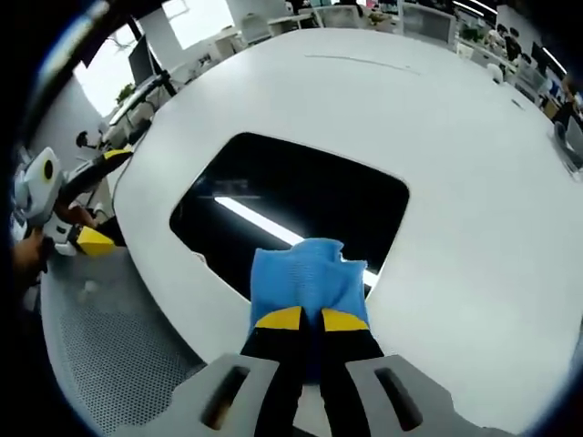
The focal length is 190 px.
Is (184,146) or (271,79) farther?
(271,79)

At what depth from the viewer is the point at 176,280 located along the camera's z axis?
0.165m

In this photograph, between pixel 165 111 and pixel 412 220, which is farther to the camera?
pixel 165 111

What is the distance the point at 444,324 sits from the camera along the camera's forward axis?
10.8cm

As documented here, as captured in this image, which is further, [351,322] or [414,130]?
[414,130]

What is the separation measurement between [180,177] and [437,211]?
1.037ft

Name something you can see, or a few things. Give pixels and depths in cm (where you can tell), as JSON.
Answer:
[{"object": "grey mesh chair seat", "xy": [118, 364]}, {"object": "dark rectangular mirror", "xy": [282, 200]}, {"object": "white table", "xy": [437, 127], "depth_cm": 19.0}, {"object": "blue cleaning cloth", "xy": [305, 280], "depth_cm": 11.1}]

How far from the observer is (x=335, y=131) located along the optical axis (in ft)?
0.684

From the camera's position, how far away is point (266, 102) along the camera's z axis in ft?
0.883

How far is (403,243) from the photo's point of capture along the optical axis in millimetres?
143

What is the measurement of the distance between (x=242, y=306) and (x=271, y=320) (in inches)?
2.72

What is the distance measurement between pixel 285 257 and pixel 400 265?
0.090m

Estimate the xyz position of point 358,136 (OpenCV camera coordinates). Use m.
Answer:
(0.063, -0.100, 0.200)

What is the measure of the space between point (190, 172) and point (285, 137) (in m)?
0.140

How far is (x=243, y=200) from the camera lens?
0.182 metres

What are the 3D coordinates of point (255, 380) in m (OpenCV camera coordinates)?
(-0.016, 0.051, 0.045)

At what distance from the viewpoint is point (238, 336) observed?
0.134 meters

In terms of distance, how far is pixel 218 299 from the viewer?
0.151 metres
